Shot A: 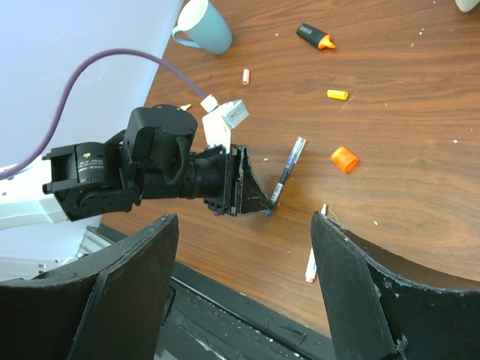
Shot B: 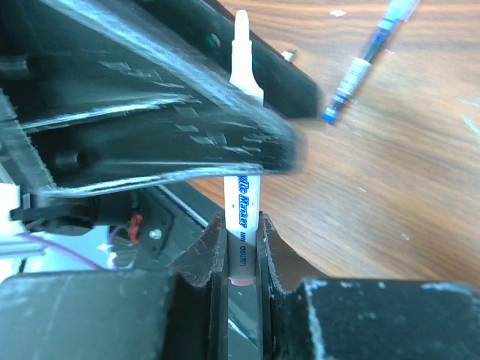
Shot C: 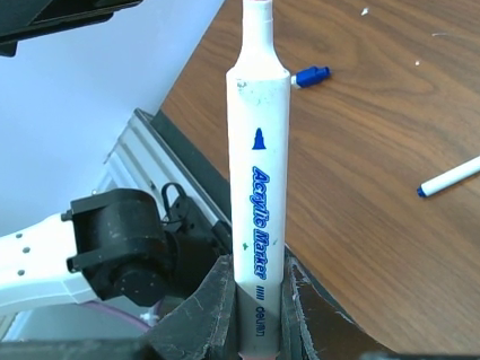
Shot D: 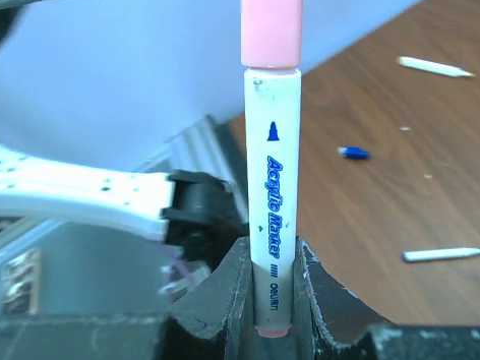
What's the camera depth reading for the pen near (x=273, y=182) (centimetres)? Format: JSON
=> {"answer_cm": 9.9}
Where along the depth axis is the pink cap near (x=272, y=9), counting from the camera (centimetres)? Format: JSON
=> {"answer_cm": 8.0}
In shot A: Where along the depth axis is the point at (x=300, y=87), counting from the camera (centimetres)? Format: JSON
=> {"answer_cm": 52.4}
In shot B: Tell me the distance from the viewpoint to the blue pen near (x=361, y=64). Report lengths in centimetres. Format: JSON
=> {"answer_cm": 24.8}
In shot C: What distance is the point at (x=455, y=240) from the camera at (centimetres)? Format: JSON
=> {"answer_cm": 30.5}
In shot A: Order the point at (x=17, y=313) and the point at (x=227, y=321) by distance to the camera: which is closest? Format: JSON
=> {"answer": "point at (x=17, y=313)"}
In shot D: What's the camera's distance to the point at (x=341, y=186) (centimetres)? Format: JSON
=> {"answer_cm": 53.6}
